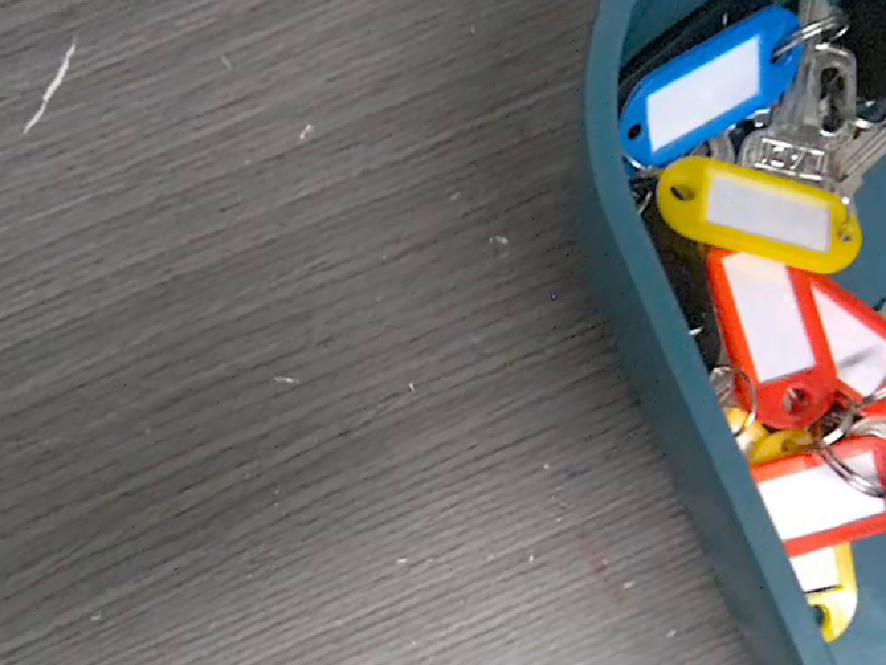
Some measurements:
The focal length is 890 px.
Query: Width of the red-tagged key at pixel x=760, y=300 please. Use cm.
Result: 2.3
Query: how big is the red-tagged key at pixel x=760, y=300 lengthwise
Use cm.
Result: 4.0
